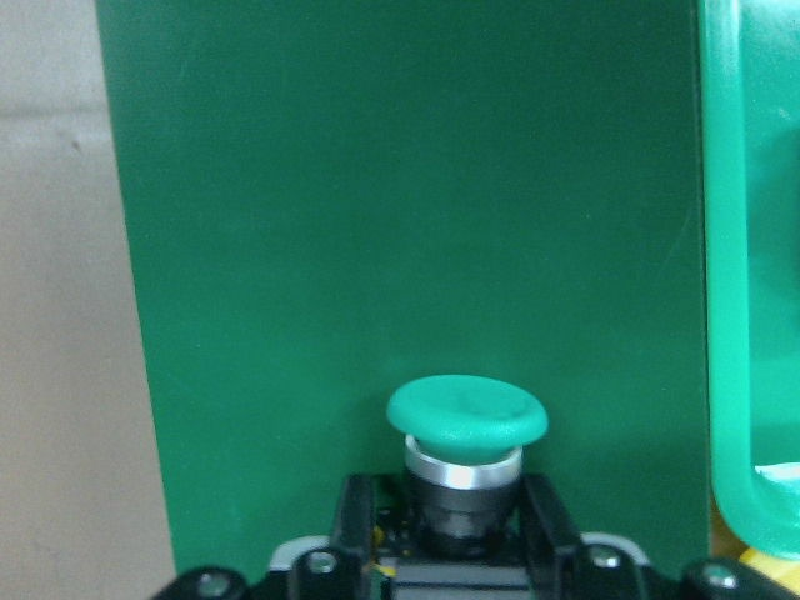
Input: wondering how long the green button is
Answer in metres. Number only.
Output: 0.040
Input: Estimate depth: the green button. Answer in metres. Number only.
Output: 0.140
